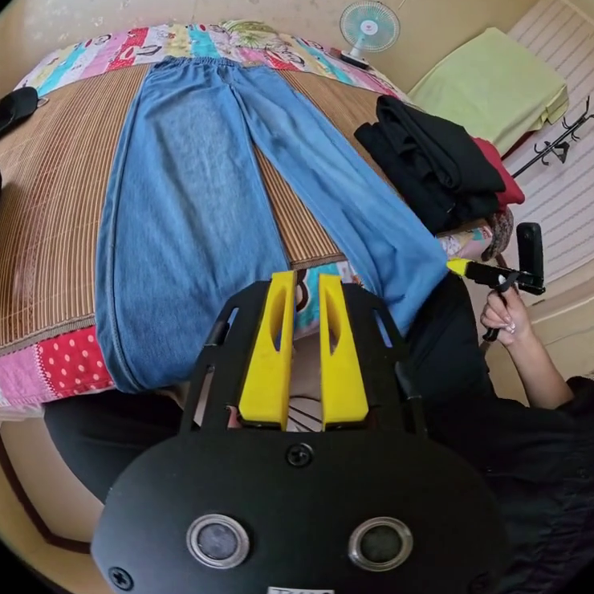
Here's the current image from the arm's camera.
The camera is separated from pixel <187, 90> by 15 inches.
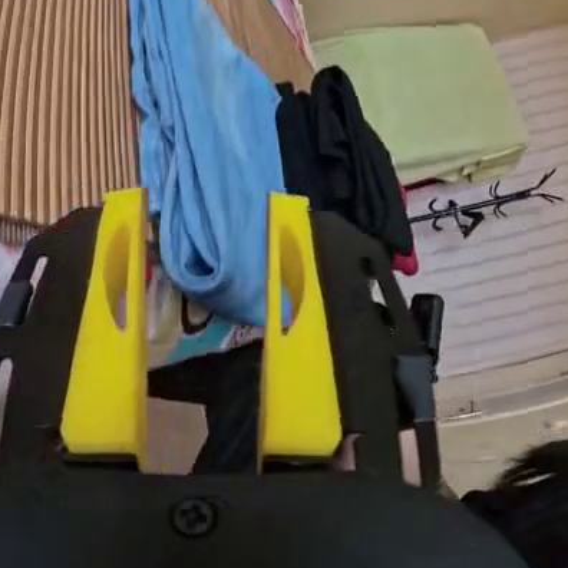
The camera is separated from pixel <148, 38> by 11 inches.
